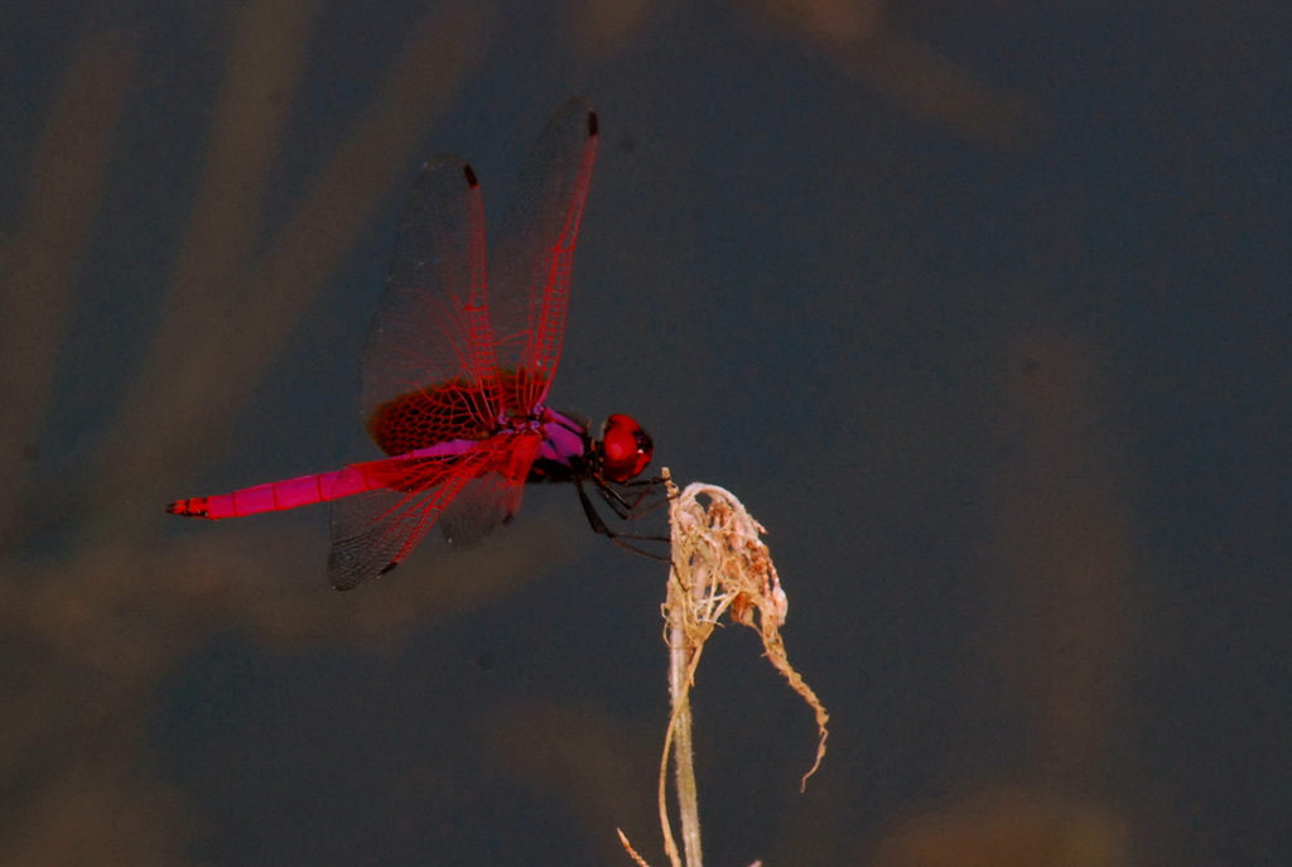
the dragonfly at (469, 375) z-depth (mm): 123
